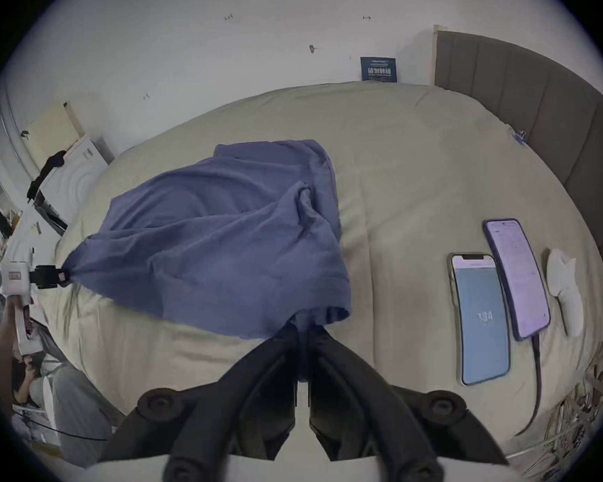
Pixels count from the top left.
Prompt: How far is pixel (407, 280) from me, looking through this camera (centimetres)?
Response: 18.0 centimetres.

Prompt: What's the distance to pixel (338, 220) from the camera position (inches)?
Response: 8.9 inches.

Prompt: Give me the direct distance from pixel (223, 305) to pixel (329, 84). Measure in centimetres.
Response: 96.8 centimetres.

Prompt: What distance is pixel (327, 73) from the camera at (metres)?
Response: 0.713 metres.

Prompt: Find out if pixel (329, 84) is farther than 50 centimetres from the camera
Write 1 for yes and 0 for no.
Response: 1

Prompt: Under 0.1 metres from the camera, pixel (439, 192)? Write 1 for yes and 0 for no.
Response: 0

